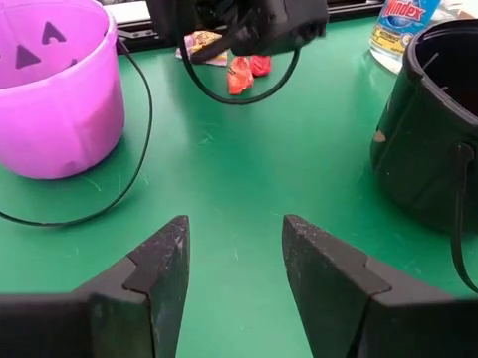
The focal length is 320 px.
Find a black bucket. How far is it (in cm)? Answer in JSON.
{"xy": [448, 148], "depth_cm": 23.4}
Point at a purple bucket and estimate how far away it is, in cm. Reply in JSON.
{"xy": [12, 60], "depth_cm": 36.6}
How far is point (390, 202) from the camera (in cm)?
33.4
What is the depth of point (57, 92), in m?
0.253
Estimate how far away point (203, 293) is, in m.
0.278
